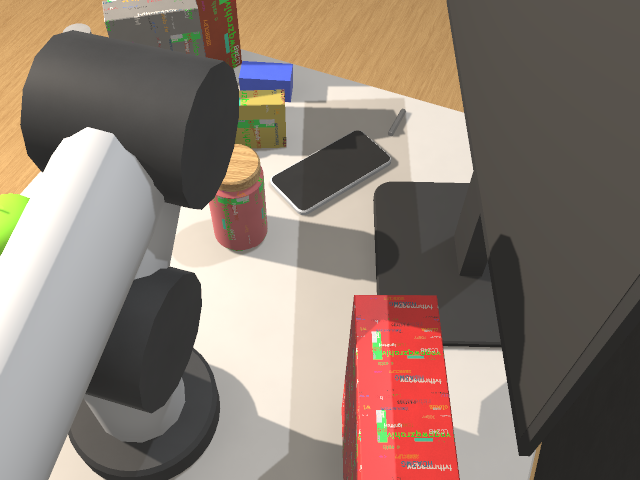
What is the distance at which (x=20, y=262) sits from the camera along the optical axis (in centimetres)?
39.7

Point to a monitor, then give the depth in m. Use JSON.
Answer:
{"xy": [532, 200], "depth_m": 0.456}

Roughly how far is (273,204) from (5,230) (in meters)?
0.29

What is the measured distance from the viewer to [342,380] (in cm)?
66.8

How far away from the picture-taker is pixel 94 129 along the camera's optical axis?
16.93 inches

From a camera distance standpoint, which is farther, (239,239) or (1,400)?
(239,239)

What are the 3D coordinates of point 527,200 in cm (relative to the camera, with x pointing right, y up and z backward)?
(14.5, 2.8, -46.7)

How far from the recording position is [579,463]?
43.37 inches

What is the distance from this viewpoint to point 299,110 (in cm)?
89.9

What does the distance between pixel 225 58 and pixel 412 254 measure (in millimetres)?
396

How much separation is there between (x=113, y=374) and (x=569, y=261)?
0.982ft

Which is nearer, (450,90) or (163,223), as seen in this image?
(163,223)

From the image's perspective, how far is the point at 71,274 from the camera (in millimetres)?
399

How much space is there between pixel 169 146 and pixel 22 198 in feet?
1.21

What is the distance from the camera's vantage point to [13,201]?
704 millimetres

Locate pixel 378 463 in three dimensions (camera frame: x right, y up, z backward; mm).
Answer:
(36, -137, -408)

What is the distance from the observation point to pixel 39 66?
1.433 ft

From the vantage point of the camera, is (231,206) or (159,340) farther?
(231,206)

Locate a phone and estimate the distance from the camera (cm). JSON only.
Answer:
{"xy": [330, 172], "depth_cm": 82.3}
